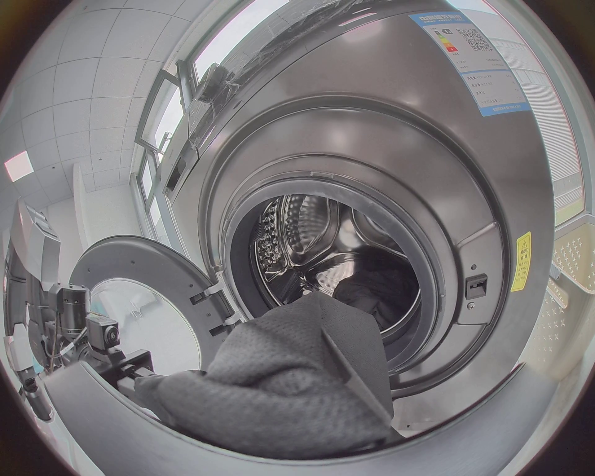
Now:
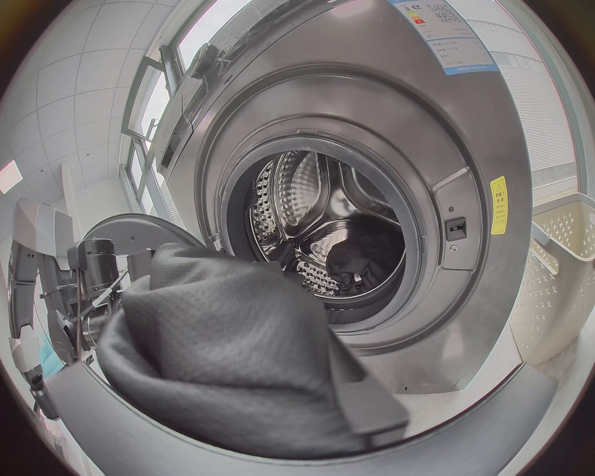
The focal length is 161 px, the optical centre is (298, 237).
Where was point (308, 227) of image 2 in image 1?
[315, 257]
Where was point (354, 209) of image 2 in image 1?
[363, 241]
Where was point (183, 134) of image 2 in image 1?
[189, 160]
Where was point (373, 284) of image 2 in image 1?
[382, 325]
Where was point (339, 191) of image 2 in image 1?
[348, 221]
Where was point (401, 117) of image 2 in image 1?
[430, 165]
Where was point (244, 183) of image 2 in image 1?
[250, 218]
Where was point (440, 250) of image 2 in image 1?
[457, 306]
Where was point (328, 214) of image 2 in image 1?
[335, 245]
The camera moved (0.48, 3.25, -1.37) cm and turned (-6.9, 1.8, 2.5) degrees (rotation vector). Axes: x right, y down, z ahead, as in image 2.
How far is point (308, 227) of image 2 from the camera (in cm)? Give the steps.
Same point in image 1: (315, 257)
Lens distortion: small
With the camera's turn undone = (315, 257) rotated by (6.9, -1.8, -2.5) degrees = (310, 237)
Parallax in y = 237 - 227 = 10 px
Pixels from centre = 237 - 237 = 0 px
Depth = (focal length * move down - pixels from centre * move ahead) / parallax = (161 * 3.25 - 0 * (-1.37)) / 10 = (523.25 - 0) / 10 = 523.25 / 10 = 52.3 cm
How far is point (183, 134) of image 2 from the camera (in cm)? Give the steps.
Same point in image 1: (189, 160)
Lens distortion: too large to triangulate
Depth by eye ~ 21.5 cm
